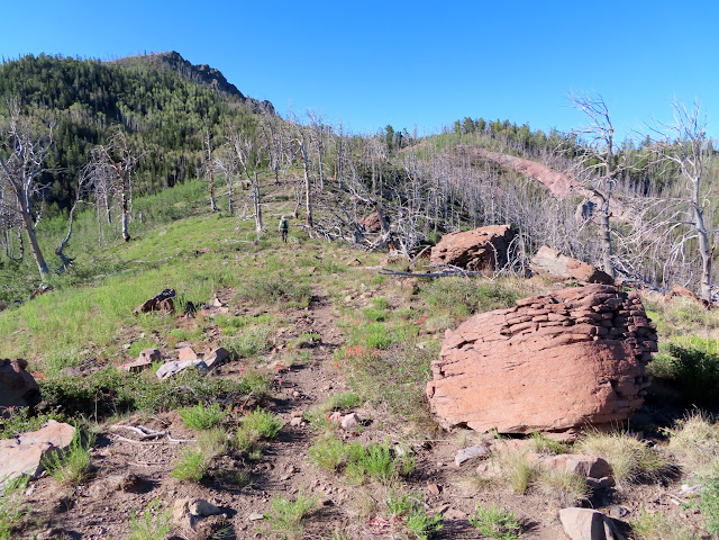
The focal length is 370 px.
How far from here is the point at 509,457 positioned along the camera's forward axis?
3502 millimetres

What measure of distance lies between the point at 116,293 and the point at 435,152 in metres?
68.7

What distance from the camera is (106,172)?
108 ft

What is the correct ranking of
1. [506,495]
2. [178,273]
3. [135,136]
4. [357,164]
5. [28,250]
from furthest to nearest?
[135,136] > [357,164] > [28,250] > [178,273] > [506,495]

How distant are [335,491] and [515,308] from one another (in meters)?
2.91

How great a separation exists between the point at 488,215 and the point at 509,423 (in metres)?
50.8

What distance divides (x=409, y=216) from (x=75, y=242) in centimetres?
2941

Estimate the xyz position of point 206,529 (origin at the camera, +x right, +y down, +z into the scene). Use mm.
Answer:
(-1202, 2029, 2889)

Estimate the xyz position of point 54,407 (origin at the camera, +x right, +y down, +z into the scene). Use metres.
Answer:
(-4.05, 1.83, 4.89)

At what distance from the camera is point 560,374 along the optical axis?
3.92m

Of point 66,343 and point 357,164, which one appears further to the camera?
point 357,164

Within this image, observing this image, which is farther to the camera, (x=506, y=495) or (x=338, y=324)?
(x=338, y=324)

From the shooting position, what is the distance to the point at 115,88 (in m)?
77.4

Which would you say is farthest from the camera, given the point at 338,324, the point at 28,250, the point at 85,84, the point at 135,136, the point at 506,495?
the point at 85,84

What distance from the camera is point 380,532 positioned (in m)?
2.91

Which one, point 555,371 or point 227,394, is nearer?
point 555,371

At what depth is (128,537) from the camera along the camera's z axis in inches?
108

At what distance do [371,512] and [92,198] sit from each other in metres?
53.4

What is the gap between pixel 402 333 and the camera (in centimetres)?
728

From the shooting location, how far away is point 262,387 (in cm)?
547

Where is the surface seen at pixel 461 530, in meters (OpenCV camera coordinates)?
(0.80, 2.05, 2.90)

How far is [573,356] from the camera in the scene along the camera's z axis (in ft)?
12.9

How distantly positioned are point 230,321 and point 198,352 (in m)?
1.58
